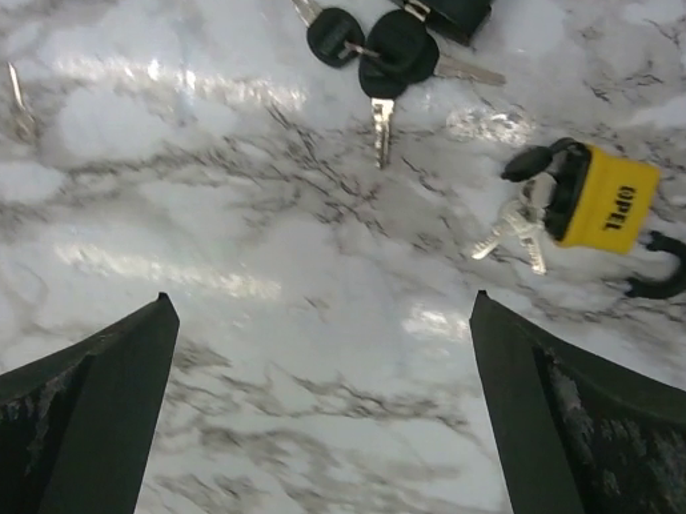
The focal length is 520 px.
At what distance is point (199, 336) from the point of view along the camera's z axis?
0.315 metres

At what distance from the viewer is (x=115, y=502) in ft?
0.363

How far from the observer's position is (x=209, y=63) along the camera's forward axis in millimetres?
277

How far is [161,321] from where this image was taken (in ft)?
0.452

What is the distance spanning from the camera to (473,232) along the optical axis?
0.912ft

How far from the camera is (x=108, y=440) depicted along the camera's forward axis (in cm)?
10.7

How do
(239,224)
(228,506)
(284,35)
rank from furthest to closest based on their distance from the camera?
(228,506)
(239,224)
(284,35)

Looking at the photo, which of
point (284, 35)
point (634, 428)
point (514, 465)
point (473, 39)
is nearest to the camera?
point (634, 428)

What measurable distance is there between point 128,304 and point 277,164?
0.127 metres

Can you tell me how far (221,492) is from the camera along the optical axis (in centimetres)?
33.8

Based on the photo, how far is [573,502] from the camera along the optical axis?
0.283 ft

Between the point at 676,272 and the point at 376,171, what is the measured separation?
163mm

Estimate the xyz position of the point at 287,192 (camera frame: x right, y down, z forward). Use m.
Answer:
(-0.031, -0.036, 0.287)

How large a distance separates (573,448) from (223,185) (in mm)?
241

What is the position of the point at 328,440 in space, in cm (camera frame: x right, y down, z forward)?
(-0.9, 11.0, 31.8)

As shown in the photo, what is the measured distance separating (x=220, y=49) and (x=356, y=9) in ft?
0.246

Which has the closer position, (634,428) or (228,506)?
(634,428)

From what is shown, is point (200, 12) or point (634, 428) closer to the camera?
point (634, 428)

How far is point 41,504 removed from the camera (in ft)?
0.277

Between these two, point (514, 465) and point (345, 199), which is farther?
point (345, 199)

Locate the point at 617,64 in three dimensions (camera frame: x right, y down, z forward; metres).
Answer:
(0.134, -0.094, 0.250)

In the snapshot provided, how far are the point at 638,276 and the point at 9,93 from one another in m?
0.363

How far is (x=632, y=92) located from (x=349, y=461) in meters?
0.255
